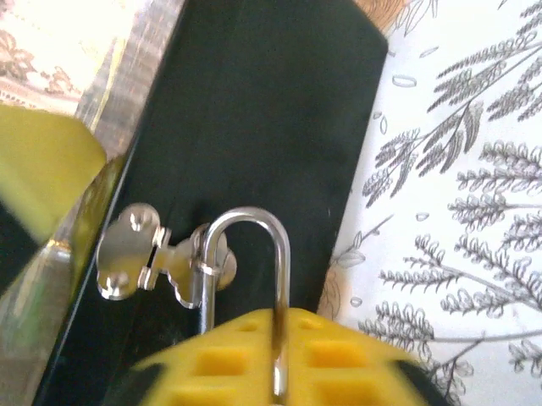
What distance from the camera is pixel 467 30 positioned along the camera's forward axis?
0.120 meters

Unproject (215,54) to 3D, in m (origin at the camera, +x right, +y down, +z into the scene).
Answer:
(-0.017, -0.043, 0.095)

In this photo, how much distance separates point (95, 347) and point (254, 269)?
0.047 m

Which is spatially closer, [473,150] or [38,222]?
[38,222]

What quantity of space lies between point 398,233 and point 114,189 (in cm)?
9.0

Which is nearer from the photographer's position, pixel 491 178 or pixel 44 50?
pixel 491 178

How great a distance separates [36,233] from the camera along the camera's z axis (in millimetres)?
66

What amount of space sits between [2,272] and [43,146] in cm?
2.9

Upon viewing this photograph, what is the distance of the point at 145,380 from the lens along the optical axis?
60 millimetres

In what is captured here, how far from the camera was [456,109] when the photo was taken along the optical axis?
0.113 metres

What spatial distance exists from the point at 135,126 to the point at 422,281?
9.5 centimetres

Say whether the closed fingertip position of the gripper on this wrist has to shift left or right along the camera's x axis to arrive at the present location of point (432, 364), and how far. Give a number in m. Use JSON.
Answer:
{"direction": "right", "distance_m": 0.044}

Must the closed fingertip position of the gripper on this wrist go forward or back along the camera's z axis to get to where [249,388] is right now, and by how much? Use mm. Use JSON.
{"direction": "back", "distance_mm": 36}

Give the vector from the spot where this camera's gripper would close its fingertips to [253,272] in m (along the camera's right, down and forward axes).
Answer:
(-0.007, -0.013, 0.012)

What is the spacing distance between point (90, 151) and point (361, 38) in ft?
0.366

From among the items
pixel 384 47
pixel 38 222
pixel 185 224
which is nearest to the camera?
pixel 38 222

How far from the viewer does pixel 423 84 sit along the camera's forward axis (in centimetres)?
12.7

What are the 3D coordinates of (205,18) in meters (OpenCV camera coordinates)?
(-0.019, -0.052, 0.092)

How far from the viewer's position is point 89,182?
0.083 m

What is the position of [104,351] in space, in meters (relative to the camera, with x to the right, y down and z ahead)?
(-0.040, 0.035, 0.077)

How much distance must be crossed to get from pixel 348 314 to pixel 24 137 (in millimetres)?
108

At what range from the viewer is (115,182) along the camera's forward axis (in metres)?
0.080

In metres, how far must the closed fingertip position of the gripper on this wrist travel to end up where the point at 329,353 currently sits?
0.025

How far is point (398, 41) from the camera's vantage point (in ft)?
0.469

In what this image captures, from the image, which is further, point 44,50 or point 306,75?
point 44,50

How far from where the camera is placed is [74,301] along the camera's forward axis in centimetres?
7.4

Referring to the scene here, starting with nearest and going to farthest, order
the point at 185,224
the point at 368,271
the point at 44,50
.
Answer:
the point at 185,224 < the point at 368,271 < the point at 44,50
